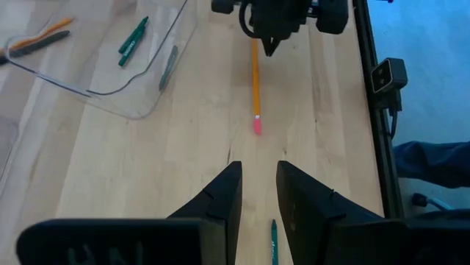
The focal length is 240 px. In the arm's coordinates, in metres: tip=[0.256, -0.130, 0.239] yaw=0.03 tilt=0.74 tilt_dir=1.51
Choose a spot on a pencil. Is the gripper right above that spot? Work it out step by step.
Pencil: pixel (257, 121)
Going straight down, the gripper lands at: (232, 214)
Error right in the picture ≈ 0.040 m
Error up in the picture ≈ 0.142 m
Picture right, in the arm's axes = (cos(yaw), sin(yaw)) = (cos(0.03), sin(0.03)) = (1.000, 0.030)
Picture up, in the arm's axes = (-sin(yaw), cos(yaw)) = (-0.030, 1.000)
Move = error right · picture right + error up · picture up = 0.040 · (1.000, 0.030) + 0.142 · (-0.030, 1.000) = (0.036, 0.143) m
Goal = tip + move = (0.256, -0.130) + (0.036, 0.143) = (0.292, 0.013) m
Distance to move = √(0.036² + 0.143²) = 0.147 m
Lined up (within 0.02 m)? 0.147 ≥ 0.02, so no
